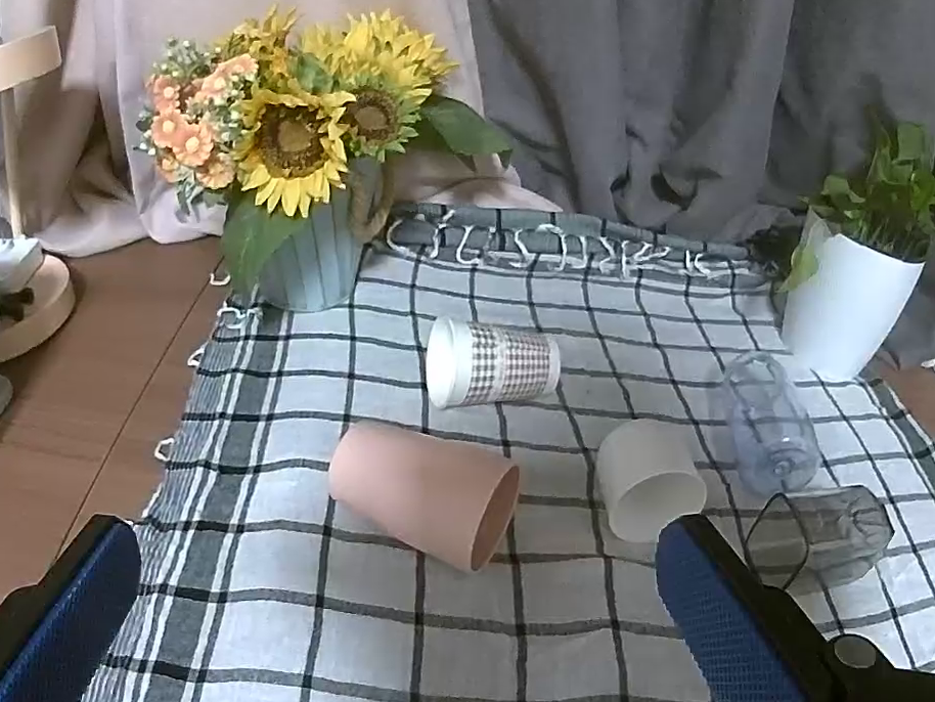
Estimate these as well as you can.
(1) Depth estimate for the pale blue ribbed vase, please. Give it in centimetres. Roughly is fine.
Solution: 57 centimetres, roughly.
(2) Please tell me the depth of the bottle at x=776, y=451 as seen from the camera. Give it in centimetres. Roughly is fine.
Solution: The depth is 44 centimetres.
(3) I need the width of the pink cup. Give it in centimetres. Roughly is fine.
Solution: Roughly 7 centimetres.
(4) How long is the pink cup physically? Give it in centimetres. Roughly is fine.
Solution: 12 centimetres, roughly.
(5) How far away from the viewer does the pink cup sit? Give it in centimetres. Roughly is fine.
Solution: Roughly 34 centimetres.
